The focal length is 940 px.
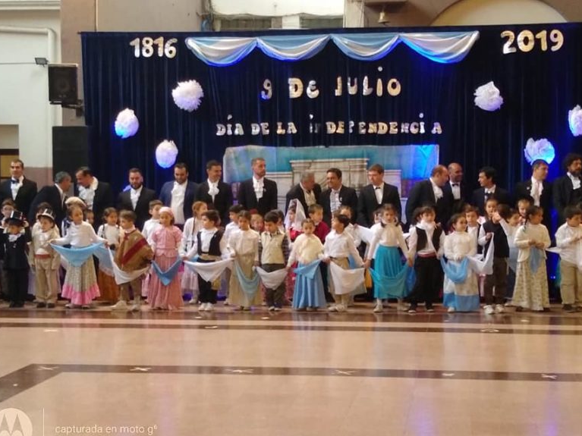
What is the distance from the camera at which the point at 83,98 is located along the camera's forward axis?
513 inches

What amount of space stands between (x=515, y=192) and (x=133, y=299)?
4892 millimetres

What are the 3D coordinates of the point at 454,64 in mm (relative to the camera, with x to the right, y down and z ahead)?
(2091, -1966, 11972)

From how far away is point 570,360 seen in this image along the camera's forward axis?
292 inches

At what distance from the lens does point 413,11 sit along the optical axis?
1392 cm

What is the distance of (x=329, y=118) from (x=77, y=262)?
373 centimetres

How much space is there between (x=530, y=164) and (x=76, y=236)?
18.6ft

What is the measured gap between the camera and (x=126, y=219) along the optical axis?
1089 centimetres

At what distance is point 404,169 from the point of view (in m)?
12.2

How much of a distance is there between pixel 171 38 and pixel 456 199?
4.38 metres

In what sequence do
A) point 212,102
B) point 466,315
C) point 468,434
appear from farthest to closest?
point 212,102 > point 466,315 > point 468,434

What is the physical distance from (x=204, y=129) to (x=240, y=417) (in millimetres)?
7378

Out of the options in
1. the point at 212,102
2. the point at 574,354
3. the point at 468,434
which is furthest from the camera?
the point at 212,102

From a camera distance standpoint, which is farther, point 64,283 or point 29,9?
point 29,9

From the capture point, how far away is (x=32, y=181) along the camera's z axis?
42.2 feet

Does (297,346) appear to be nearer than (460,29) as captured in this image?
Yes

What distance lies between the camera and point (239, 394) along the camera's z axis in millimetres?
6252

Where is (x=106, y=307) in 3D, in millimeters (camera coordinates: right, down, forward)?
(-2190, 1064, 11204)

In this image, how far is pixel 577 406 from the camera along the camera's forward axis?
5.88 meters

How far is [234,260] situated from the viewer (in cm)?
1081

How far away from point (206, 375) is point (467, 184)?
611cm

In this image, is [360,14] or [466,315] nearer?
[466,315]

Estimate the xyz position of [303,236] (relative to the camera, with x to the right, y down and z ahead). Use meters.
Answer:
(0.14, 0.22, 10.80)
